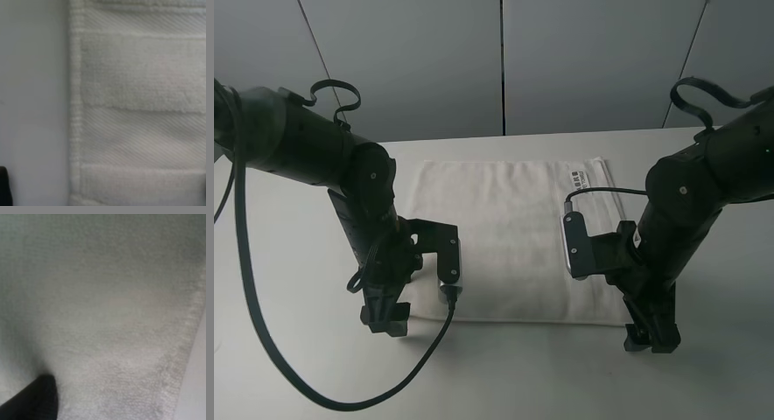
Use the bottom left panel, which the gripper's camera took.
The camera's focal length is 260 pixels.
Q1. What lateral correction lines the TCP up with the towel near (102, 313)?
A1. Left 1.5 centimetres

